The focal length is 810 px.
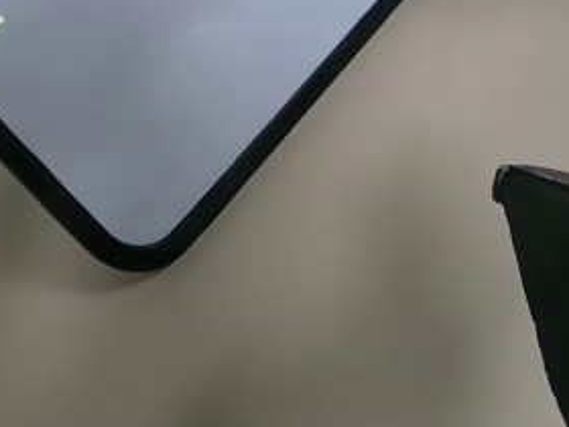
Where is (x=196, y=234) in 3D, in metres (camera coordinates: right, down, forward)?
(-0.016, 0.004, 0.141)

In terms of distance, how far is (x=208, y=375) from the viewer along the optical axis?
0.139m

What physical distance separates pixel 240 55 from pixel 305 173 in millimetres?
26

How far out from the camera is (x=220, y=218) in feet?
0.488

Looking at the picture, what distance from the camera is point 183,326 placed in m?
0.141

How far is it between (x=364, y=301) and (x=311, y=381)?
0.017 meters

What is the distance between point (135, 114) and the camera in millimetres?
135

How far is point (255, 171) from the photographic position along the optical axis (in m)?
0.147

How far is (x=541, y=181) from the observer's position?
10.2cm

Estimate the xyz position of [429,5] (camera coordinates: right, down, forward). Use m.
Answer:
(0.030, -0.044, 0.171)

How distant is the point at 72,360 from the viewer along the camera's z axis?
0.441 feet

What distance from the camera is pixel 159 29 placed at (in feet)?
0.453

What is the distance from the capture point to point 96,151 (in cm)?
13.1

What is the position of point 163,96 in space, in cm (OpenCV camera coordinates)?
(-2.1, -2.0, 13.8)

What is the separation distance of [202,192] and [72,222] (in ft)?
0.079
